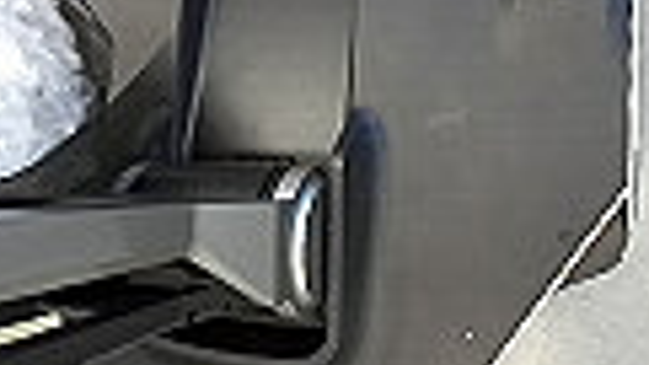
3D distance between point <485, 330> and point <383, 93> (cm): 21
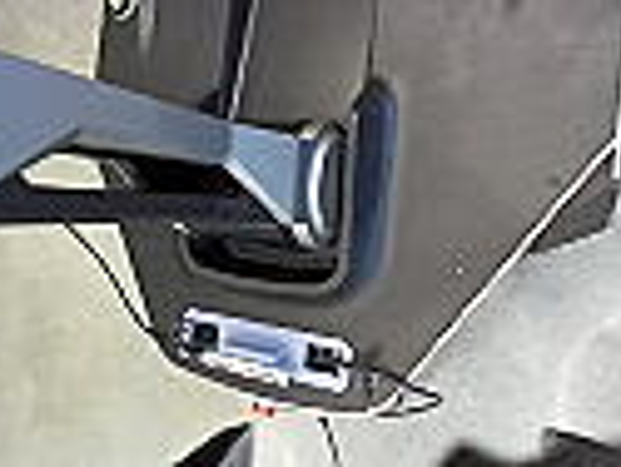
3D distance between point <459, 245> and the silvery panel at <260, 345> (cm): 24
